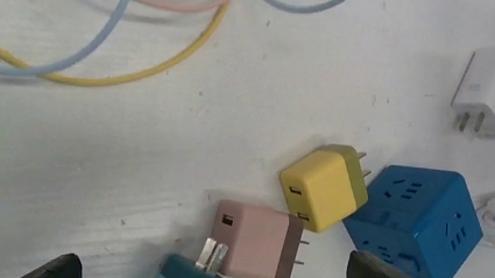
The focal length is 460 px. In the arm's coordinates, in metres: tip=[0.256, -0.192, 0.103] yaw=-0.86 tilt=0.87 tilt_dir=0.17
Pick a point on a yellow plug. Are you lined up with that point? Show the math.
Yellow plug: pixel (324, 189)
Spot straight below the gripper: (121, 211)
Gap right in the image ≈ 0.114 m
Gap up in the image ≈ 0.006 m
Image right, in the arm's axes = (cos(yaw), sin(yaw)) = (cos(-0.86), sin(-0.86)) = (0.652, -0.758)
Image up, in the arm's axes = (-sin(yaw), cos(yaw)) = (0.758, 0.652)
Move = gap right × image right + gap up × image up = 0.114 × (0.652, -0.758) + 0.006 × (0.758, 0.652) = (0.079, -0.083) m
Goal = tip + move = (0.256, -0.192) + (0.079, -0.083) = (0.335, -0.275) m
Length of the move = √(0.079² + (-0.083)²) = 0.115 m
Lined up (within 0.02 m)? 0.115 ≥ 0.02, so no
